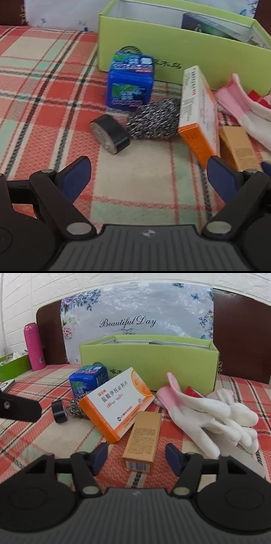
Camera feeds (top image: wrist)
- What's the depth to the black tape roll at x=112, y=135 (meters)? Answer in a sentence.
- The camera sees the black tape roll at x=112, y=135 at a depth of 0.235 meters.
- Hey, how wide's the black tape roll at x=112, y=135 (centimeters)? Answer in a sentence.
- The black tape roll at x=112, y=135 has a width of 4.3 centimeters.
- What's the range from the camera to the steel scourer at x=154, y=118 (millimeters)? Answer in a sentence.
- The steel scourer at x=154, y=118 appears at a camera distance of 253 millimeters.
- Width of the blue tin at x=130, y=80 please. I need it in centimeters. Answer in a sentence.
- For the blue tin at x=130, y=80, the width is 5.3 centimeters.
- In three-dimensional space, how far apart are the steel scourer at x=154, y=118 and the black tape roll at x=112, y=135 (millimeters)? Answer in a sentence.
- The steel scourer at x=154, y=118 and the black tape roll at x=112, y=135 sit about 49 millimeters from each other.
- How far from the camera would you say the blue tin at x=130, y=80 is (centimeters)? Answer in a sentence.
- Seen from the camera, the blue tin at x=130, y=80 lies at a depth of 26.7 centimeters.
